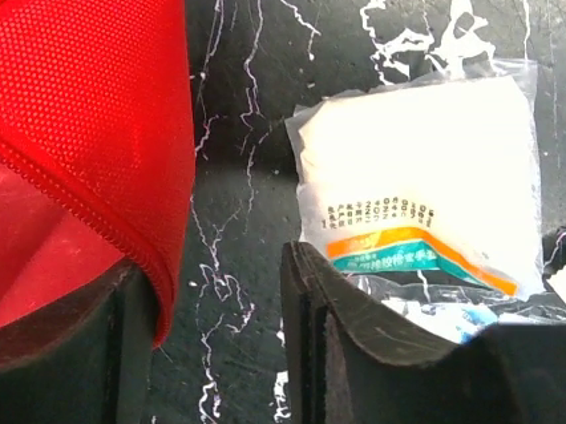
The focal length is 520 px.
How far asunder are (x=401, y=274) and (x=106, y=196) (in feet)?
0.490

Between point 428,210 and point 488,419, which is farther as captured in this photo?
point 428,210

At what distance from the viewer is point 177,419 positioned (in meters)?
0.288

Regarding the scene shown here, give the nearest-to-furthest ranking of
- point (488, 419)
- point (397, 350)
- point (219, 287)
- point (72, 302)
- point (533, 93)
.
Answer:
point (488, 419) → point (397, 350) → point (72, 302) → point (533, 93) → point (219, 287)

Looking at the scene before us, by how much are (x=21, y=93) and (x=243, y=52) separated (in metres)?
0.129

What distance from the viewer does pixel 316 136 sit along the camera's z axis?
204 mm

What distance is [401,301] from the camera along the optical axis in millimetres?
233

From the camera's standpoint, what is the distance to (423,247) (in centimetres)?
21.7

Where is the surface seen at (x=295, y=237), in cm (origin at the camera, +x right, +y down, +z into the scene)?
(0.5, 1.1, 23.8)

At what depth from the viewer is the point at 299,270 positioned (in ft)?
0.386

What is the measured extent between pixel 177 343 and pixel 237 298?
1.78 inches

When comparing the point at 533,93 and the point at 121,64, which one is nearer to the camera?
the point at 121,64

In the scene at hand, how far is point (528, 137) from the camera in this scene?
19.2 cm

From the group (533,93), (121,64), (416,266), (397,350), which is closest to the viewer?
(397,350)

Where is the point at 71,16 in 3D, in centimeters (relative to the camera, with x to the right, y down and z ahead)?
(-4.7, -4.3, 11.0)

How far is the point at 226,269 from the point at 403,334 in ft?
0.574

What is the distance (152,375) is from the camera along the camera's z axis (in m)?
0.282

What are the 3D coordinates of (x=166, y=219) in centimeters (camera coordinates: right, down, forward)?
(-3.2, 0.2, 14.0)

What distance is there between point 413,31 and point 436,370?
18.0 cm

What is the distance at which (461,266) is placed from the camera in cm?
20.5

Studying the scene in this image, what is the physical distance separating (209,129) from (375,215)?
0.082 m

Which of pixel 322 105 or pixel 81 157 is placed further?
pixel 322 105

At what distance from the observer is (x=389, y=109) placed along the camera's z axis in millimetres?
198
